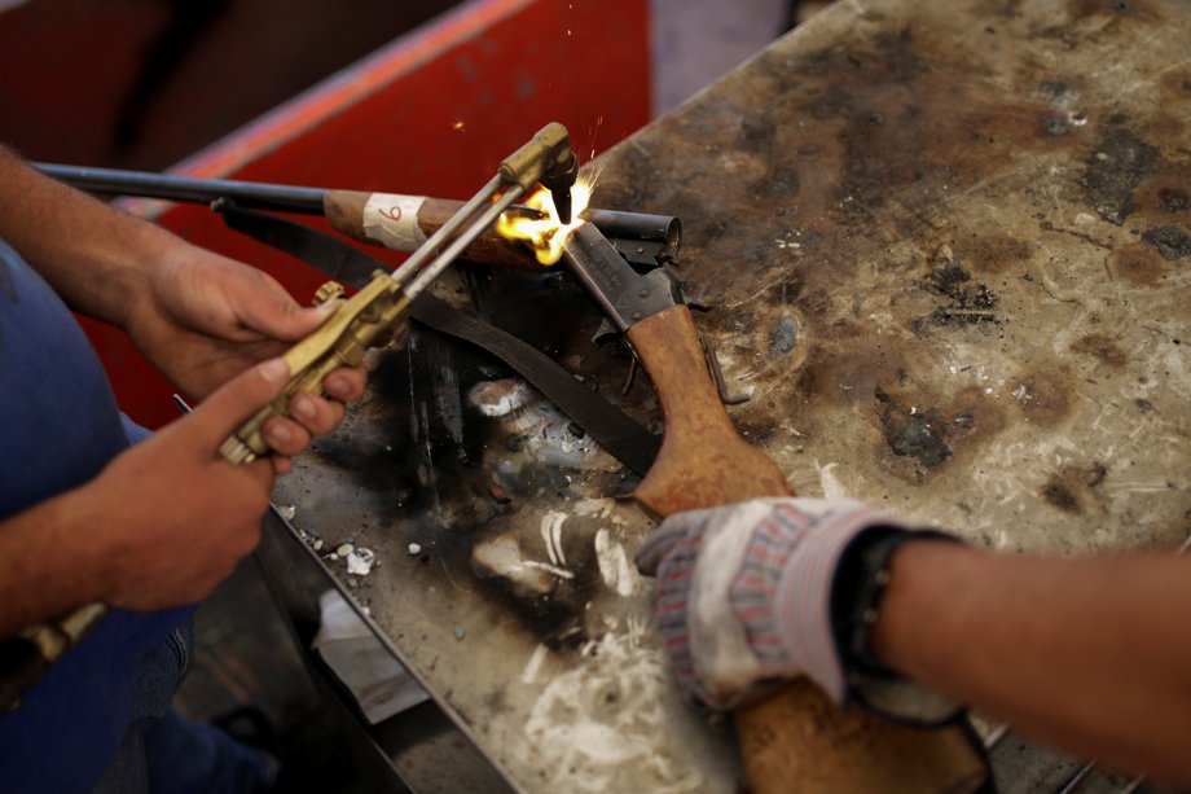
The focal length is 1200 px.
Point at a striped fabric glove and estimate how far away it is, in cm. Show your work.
Pixel: (754, 595)
Edges: (673, 667), (855, 501)
Apparent size = √((855 - 673)² + (667 - 501)²) = 246 px
Physical size ≈ 15.9 cm
Depth = focal length · physical size / apparent size = 1200 · 15.9 / 246 = 77.6 cm
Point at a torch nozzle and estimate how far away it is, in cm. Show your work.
Pixel: (545, 166)
Edges: (534, 136), (570, 222)
Apparent size = √((570 - 534)² + (222 - 136)²) = 93 px
Physical size ≈ 7.5 cm
Depth = focal length · physical size / apparent size = 1200 · 7.5 / 93 = 96.8 cm
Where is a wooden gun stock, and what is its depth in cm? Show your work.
Pixel: (799, 710)
Edges: (636, 325), (873, 788)
Apparent size = √((873 - 636)² + (788 - 325)²) = 520 px
Physical size ≈ 34.1 cm
Depth = focal length · physical size / apparent size = 1200 · 34.1 / 520 = 78.7 cm
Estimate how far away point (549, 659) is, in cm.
88.6
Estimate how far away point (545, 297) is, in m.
1.11
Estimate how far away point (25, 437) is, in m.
0.80
